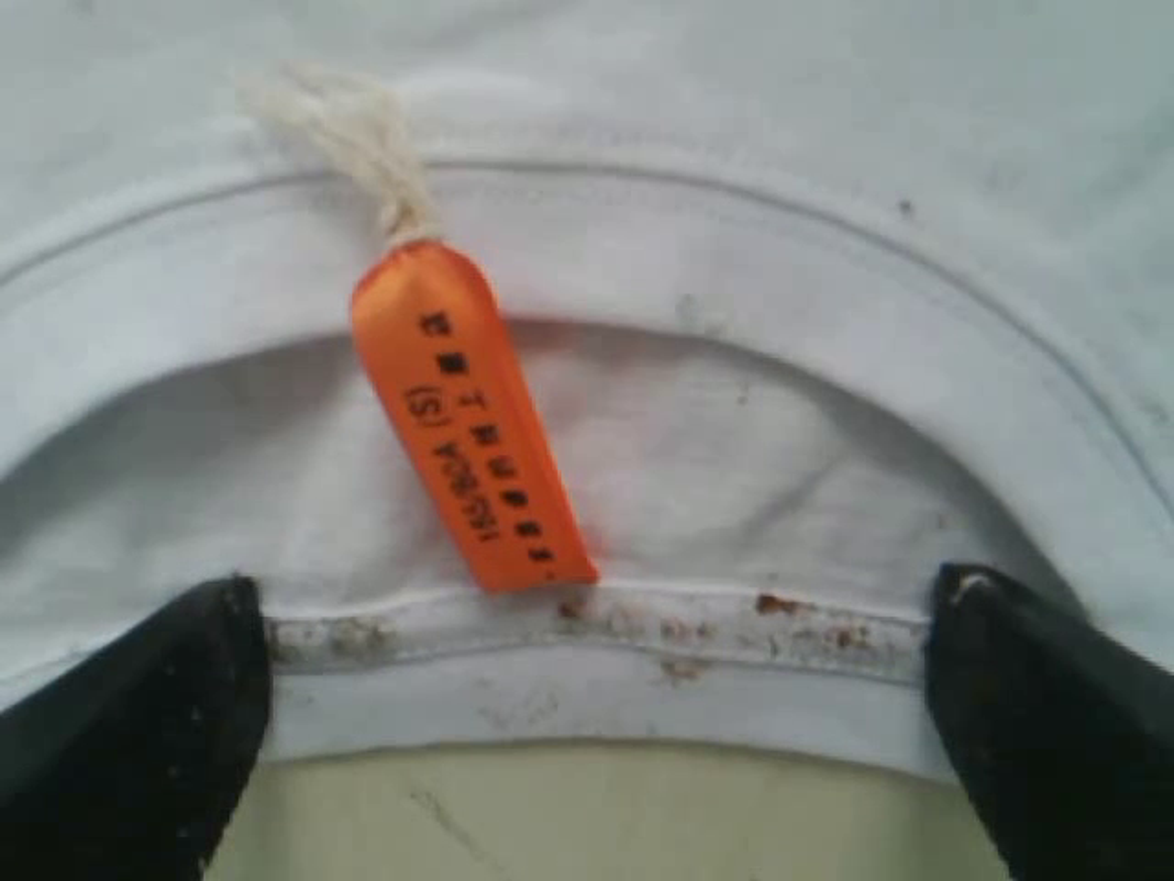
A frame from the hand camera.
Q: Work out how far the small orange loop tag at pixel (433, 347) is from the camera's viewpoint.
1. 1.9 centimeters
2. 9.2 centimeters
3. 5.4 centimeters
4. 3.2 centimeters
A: 2
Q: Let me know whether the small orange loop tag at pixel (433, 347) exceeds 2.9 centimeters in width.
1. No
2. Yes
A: 1
